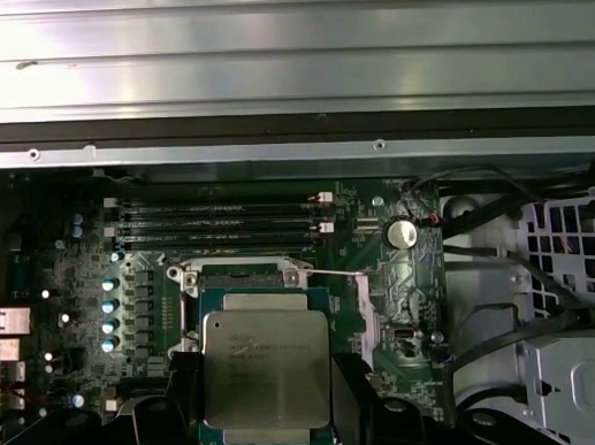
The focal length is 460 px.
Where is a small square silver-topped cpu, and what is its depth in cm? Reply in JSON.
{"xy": [267, 357], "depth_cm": 14.5}
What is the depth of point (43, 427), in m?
0.096
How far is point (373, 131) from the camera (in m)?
0.179
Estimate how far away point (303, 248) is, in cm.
32.1
